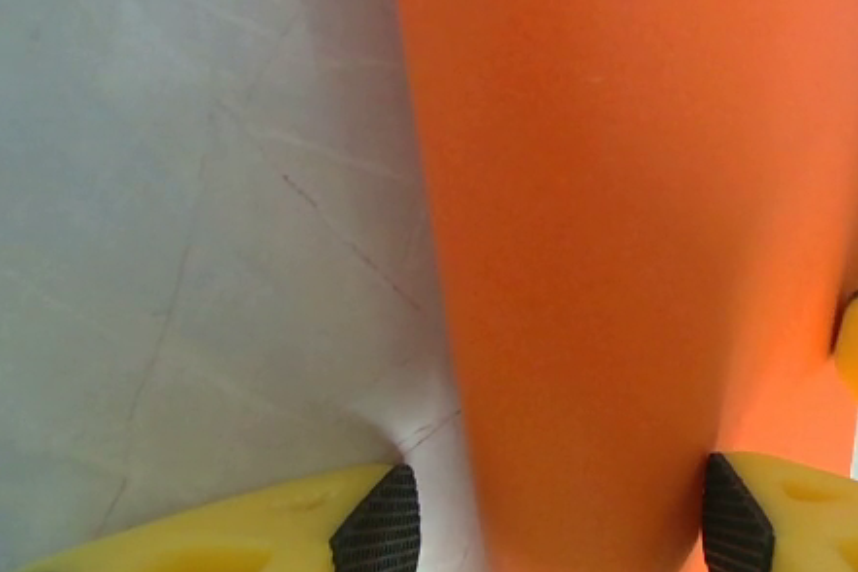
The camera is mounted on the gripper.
Q: What planar nudge makes the fingers point straight at the paper at x=652, y=82? [cm] A rough figure will do.
A: 1 centimetre to the right and 5 centimetres up, roughly.
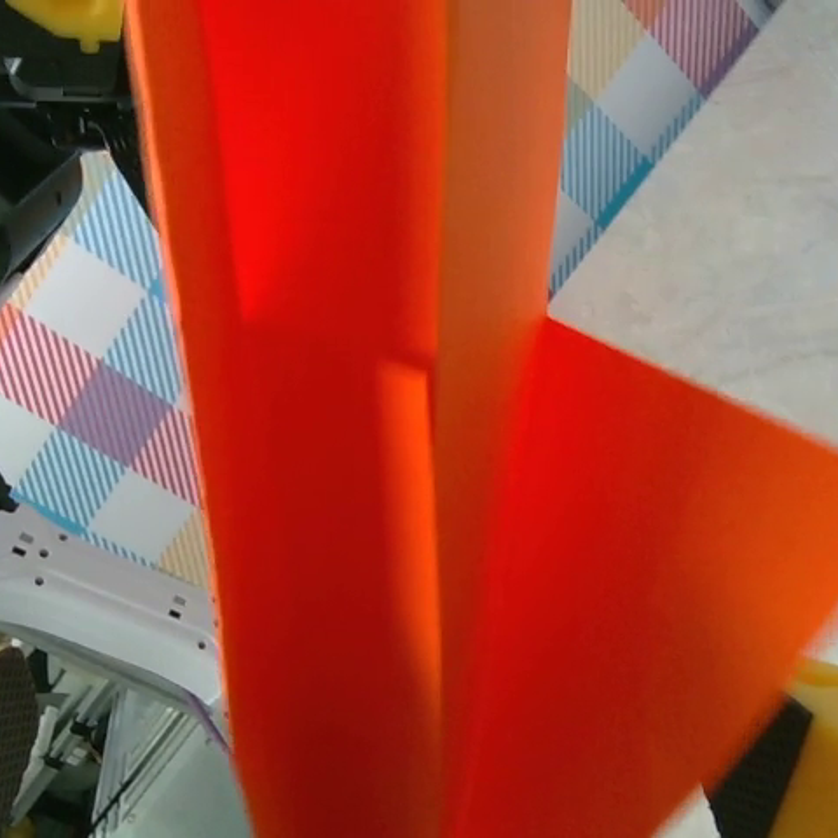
Q: What planar nudge makes the fingers point straight at the paper at x=337, y=437? [cm] A rough figure will do.
A: 0 centimetres to the left and 5 centimetres up, roughly.
